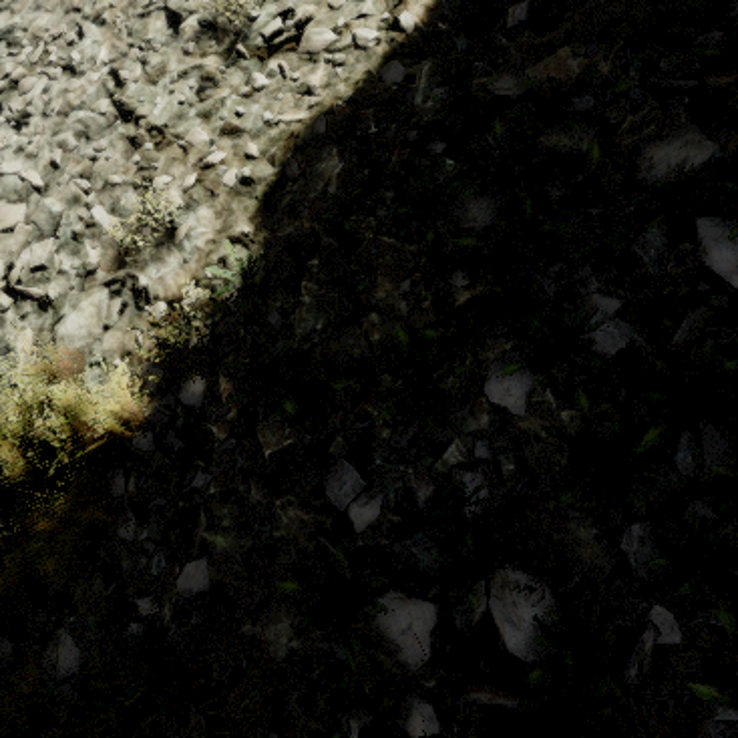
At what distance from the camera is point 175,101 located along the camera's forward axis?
311 cm

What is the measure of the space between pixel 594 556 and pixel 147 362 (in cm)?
186

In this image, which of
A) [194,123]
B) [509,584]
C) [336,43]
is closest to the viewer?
[509,584]

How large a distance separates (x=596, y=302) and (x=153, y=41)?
8.98ft

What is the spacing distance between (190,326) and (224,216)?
53cm

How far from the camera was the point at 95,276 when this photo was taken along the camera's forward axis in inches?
119

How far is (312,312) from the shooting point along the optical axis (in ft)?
8.44

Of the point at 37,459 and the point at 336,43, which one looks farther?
the point at 336,43

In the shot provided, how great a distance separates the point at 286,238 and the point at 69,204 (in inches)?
53.9

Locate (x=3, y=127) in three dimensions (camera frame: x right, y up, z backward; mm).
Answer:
(-2224, 1460, -3540)

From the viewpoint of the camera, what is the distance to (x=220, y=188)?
2882 millimetres

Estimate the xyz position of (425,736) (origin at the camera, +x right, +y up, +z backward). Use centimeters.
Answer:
(15, -108, -213)

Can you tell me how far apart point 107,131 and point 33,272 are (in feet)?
2.80

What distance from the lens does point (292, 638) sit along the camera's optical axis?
233 cm

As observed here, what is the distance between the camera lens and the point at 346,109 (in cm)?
274

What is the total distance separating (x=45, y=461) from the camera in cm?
265

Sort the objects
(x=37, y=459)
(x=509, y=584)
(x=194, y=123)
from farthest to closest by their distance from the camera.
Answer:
(x=194, y=123) → (x=37, y=459) → (x=509, y=584)

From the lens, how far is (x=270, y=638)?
92.7 inches

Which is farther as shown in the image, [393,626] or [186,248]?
[186,248]

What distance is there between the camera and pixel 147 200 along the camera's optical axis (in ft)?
9.48

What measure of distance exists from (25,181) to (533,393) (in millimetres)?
2947

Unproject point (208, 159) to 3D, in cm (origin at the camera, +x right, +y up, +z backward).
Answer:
(-78, 101, -291)

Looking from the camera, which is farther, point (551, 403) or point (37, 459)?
point (37, 459)
